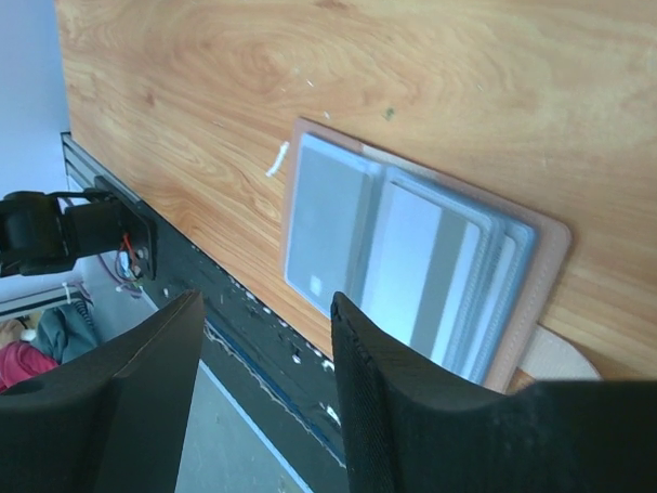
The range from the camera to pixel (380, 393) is 74 millimetres.
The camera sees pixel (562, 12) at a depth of 156 millimetres.
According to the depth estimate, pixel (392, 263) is 219 millimetres from the camera.
